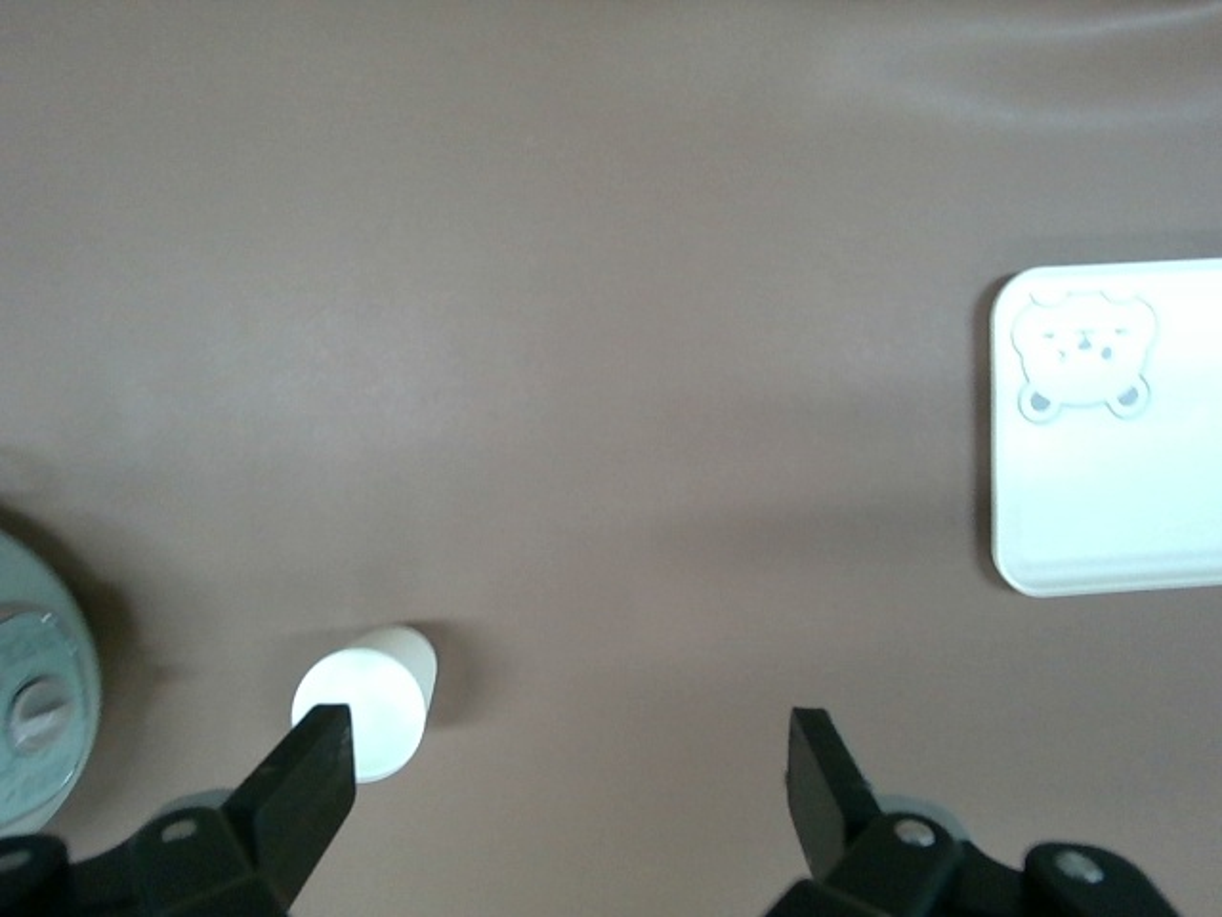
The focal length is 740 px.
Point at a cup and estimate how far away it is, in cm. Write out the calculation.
Pixel: (371, 692)
Edge pixels: (327, 656), (423, 735)
Apparent span = √((423 − 327)² + (735 − 656)²) = 124 px
True span ≈ 7.1 cm
Depth = focal length × true span ÷ apparent span = 740 × 7.1 ÷ 124 = 42.4 cm
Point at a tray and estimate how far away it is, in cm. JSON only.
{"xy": [1108, 432], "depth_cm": 50.6}
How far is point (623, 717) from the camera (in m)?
0.515
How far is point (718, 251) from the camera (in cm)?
48.8
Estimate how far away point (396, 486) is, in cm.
49.5
